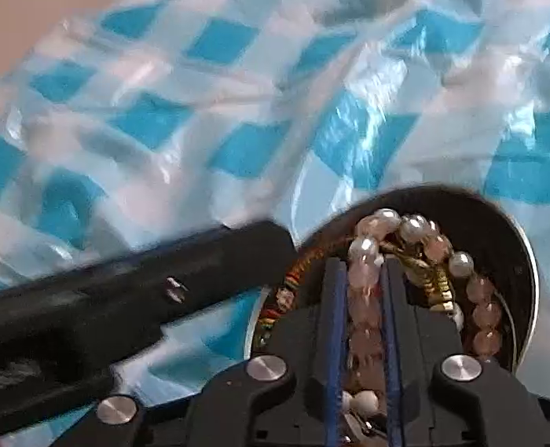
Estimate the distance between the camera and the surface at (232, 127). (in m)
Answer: Around 0.358 m.
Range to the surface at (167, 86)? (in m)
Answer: Around 0.407 m.
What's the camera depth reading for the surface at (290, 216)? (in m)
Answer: Around 0.227 m.
